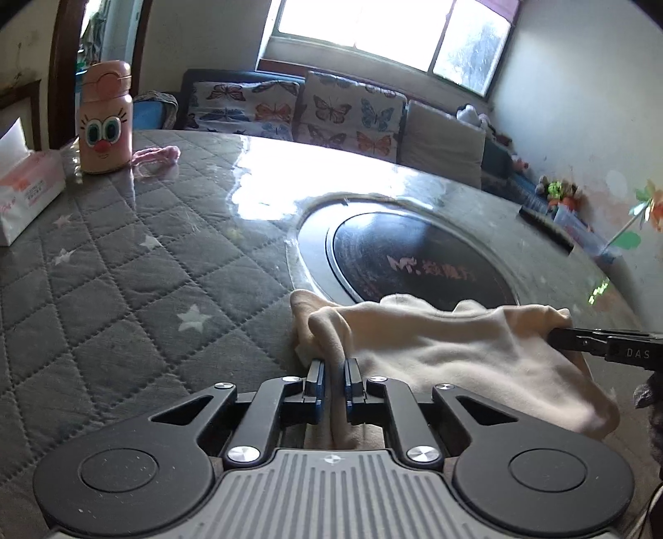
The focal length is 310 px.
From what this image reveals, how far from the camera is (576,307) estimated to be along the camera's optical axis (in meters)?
0.369

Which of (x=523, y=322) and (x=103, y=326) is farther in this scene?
(x=523, y=322)

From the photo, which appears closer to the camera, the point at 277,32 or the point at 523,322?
the point at 523,322

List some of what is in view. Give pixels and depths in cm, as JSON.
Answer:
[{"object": "black remote", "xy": [547, 226], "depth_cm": 60.2}, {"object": "dark round inset hotplate", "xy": [414, 257], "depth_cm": 33.0}, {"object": "grey quilted table", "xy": [124, 290], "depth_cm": 19.0}, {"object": "pink cartoon bottle", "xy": [106, 120], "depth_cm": 25.8}, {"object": "pink cloth", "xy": [160, 154], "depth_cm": 33.9}, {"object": "cream cloth garment", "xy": [435, 340], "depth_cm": 20.9}]

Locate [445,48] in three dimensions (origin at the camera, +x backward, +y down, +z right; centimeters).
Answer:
(-207.0, -224.5, 103.9)

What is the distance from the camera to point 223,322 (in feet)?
0.652

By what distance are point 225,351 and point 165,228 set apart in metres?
0.152

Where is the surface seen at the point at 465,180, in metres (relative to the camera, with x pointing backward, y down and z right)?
(-1.832, -0.729, 0.883)

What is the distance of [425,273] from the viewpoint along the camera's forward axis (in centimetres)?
31.2

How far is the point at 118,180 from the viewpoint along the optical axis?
30.0 centimetres

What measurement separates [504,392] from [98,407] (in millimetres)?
253

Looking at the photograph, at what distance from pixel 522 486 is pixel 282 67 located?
229.3 centimetres

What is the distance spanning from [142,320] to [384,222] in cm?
29.3

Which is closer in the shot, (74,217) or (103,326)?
(103,326)

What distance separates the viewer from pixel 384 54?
211.5cm

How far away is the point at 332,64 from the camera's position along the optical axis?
201.9 centimetres

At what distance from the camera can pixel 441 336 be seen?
21.2 centimetres

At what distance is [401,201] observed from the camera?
44.3 centimetres
